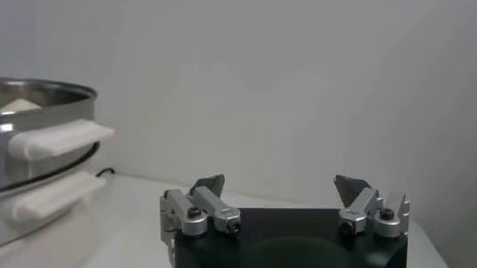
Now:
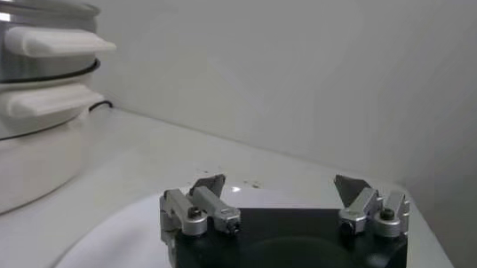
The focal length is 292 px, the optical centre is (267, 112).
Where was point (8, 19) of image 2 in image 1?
[10, 128]
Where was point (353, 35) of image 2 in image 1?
[342, 78]
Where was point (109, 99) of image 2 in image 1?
[111, 166]
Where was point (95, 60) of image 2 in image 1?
[95, 143]
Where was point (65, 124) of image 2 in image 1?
[69, 212]
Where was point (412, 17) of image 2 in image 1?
[395, 56]
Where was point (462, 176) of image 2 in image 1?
[471, 203]
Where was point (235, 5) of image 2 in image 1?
[225, 63]
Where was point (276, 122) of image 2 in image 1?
[278, 170]
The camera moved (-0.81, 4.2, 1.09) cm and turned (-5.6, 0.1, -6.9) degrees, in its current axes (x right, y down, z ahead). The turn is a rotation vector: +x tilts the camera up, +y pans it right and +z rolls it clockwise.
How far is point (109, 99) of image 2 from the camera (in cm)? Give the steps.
In image 1: (111, 166)
Lens distortion: small
With the camera's turn undone = (111, 166) rotated by (5.6, -0.1, 6.9) degrees = (108, 118)
Shift in y = 118 - 99 = 19 px
Pixels from centre = 118 - 112 = 6 px
Depth = (focal length * move down - pixels from centre * move ahead) / shift = (292 * 4.2 - 6 * 1.09) / 19 = (1226.4 - 6.54) / 19 = 1219.86 / 19 = 64.2 cm
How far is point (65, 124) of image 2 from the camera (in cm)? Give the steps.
In image 1: (69, 212)
Lens distortion: small
With the camera's turn undone = (69, 212) rotated by (5.6, -0.1, 6.9) degrees = (64, 158)
Shift in y = 158 - 124 = 34 px
Pixels from centre = 158 - 112 = 46 px
Depth = (focal length * move down - pixels from centre * move ahead) / shift = (292 * 4.2 - 46 * 1.09) / 34 = (1226.4 - 50.14) / 34 = 1176.26 / 34 = 34.6 cm
